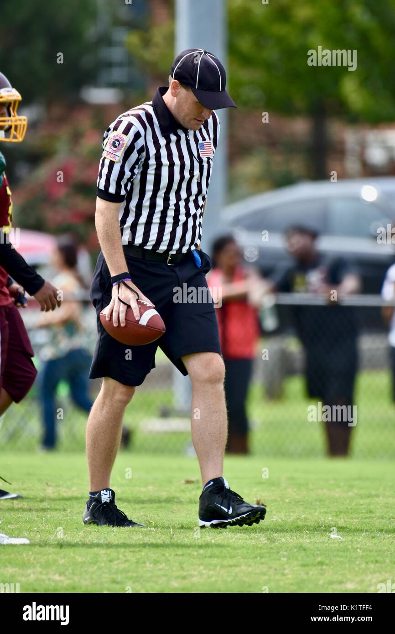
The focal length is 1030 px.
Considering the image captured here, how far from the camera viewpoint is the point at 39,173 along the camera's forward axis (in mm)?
26766

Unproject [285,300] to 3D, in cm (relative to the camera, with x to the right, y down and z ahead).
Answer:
(94, -18, 1098)

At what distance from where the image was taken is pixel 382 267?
45.8 feet

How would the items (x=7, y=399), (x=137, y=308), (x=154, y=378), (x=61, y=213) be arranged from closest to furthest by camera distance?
1. (x=137, y=308)
2. (x=7, y=399)
3. (x=154, y=378)
4. (x=61, y=213)

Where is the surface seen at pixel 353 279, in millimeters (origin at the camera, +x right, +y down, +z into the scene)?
(1667, -402, 10977)

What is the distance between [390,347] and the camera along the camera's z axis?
11.4 m

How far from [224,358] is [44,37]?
20.8 m

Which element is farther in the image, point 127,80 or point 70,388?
point 127,80

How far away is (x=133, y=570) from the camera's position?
12.9 ft

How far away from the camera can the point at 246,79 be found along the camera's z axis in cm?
2230

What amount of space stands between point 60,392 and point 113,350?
6.65 metres

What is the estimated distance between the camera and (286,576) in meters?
3.86

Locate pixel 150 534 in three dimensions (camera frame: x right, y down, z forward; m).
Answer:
(-0.21, 0.98, 4.65)

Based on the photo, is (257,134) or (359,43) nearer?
(359,43)

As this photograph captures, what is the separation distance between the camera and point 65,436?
12.3 m

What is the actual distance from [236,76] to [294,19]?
182 centimetres

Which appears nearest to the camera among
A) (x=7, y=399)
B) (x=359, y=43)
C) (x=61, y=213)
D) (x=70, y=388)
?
(x=7, y=399)

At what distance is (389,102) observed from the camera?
2000 cm

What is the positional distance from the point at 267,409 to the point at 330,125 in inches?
669

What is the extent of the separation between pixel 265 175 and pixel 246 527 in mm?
25734

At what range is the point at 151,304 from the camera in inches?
186

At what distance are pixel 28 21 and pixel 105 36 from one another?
99.2 inches

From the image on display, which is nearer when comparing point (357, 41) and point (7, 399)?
point (7, 399)
